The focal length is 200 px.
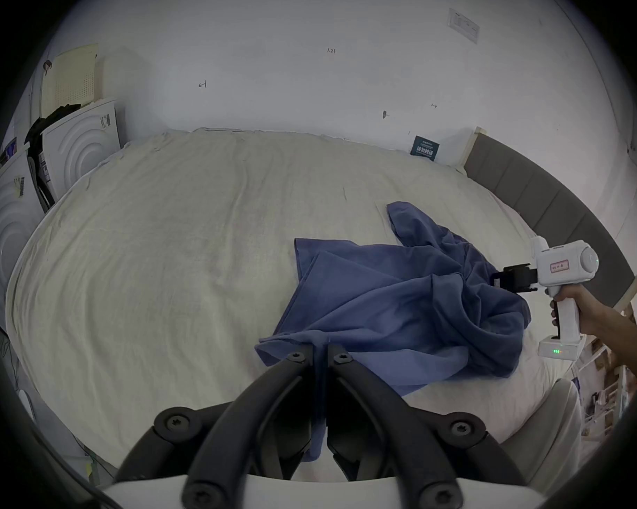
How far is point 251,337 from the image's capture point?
186 millimetres

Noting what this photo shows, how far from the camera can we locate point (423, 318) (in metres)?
0.21

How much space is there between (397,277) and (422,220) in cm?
14.5

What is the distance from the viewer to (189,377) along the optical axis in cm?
14.1

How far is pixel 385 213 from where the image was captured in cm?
38.7

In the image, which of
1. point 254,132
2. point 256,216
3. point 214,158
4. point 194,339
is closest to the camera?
point 194,339

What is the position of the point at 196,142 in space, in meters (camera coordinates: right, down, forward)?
(-0.472, -0.430, 0.593)

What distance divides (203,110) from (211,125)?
105 millimetres

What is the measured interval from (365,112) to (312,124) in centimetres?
28.6

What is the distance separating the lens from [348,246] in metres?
0.29

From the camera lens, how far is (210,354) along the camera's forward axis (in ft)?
0.54

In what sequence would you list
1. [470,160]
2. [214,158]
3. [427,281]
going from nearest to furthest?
1. [427,281]
2. [214,158]
3. [470,160]

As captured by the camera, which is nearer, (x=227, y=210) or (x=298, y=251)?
(x=298, y=251)

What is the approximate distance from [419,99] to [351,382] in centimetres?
126.0

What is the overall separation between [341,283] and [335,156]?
1.688 feet

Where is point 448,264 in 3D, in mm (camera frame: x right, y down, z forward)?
(191, 15, 251)

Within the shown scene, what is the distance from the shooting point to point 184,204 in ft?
1.03

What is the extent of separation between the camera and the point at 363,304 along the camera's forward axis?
0.20m

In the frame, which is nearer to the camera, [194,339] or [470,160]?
[194,339]

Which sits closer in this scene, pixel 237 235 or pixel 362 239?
pixel 237 235

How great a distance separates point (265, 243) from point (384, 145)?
1.03 m

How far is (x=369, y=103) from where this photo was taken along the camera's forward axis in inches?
32.10

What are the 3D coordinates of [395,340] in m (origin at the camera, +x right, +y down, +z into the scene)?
(0.084, 0.094, 0.194)
